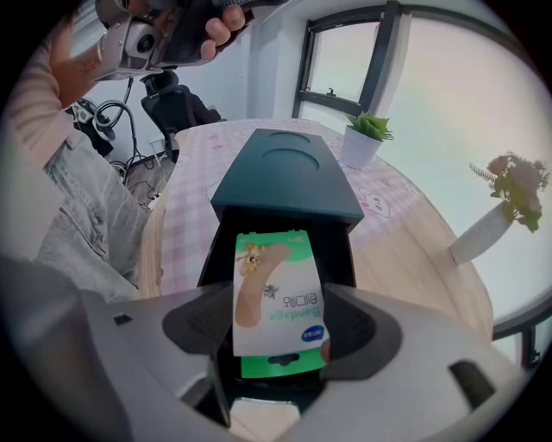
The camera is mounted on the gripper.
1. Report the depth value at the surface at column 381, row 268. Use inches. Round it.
6 inches, roughly.
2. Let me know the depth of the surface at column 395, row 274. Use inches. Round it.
About 6 inches.
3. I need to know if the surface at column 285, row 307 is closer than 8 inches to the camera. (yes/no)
yes
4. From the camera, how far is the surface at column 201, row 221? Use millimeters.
Somewhere near 179 millimeters.
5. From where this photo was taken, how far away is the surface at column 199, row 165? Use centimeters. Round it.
Roughly 27 centimeters.
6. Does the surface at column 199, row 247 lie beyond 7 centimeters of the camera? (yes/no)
yes
